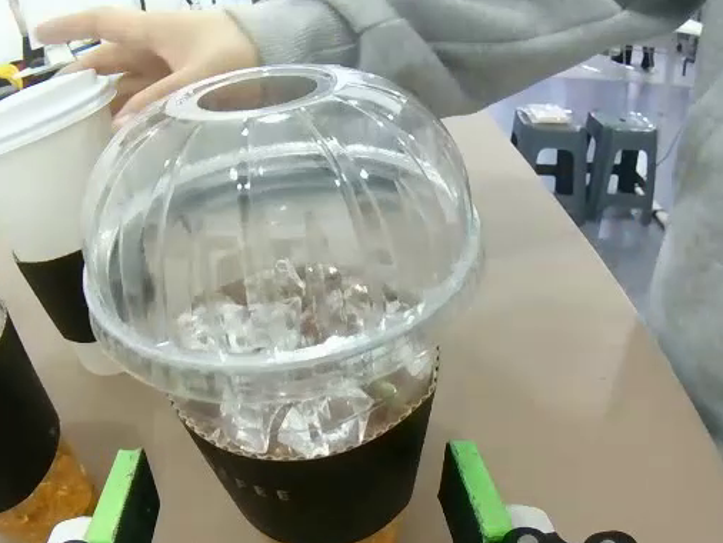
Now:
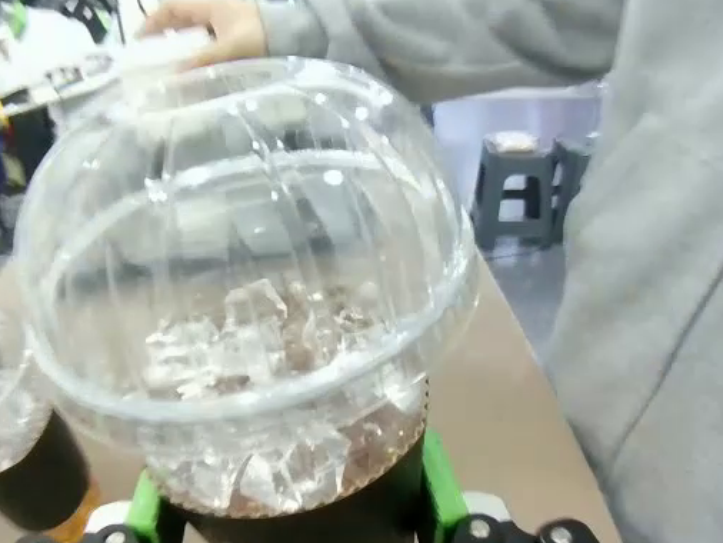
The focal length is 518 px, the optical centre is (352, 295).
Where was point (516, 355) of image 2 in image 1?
[610, 302]
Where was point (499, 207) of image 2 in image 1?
hidden
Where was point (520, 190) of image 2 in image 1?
[552, 166]
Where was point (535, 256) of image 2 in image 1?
hidden
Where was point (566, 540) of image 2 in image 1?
on the gripper
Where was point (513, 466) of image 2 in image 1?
[625, 436]
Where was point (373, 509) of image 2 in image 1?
on the gripper
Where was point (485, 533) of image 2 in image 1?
on the gripper
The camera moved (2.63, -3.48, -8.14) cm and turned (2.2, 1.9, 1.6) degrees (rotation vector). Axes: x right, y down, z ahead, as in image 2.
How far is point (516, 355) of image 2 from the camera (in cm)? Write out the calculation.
Match in image 1: (610, 302)
Lens distortion: too large to triangulate
Depth ≈ 38.8 cm
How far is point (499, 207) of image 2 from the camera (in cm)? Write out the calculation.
Match in image 1: hidden, so can't triangulate
Depth ≈ 211.6 cm
